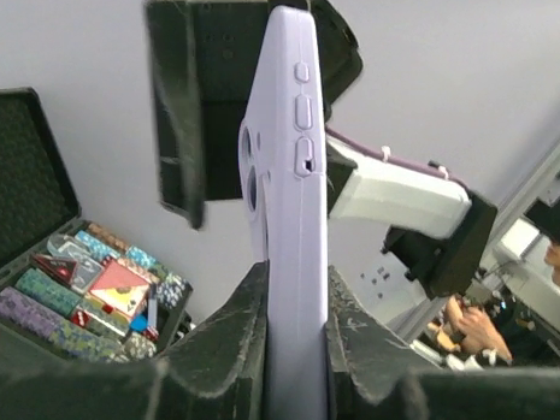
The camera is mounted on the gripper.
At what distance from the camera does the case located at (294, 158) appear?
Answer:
About 122 mm
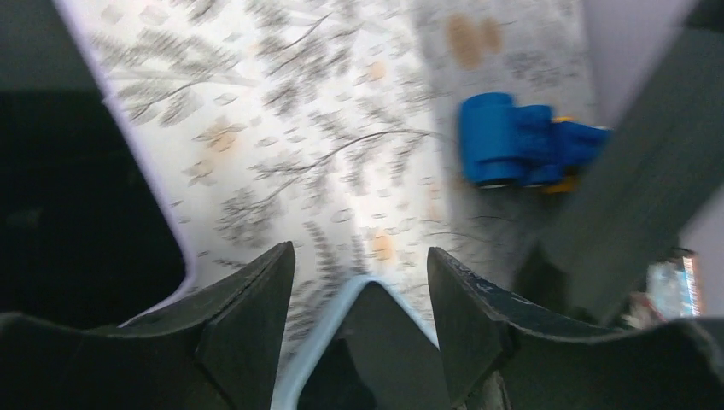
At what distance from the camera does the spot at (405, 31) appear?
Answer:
About 217 mm
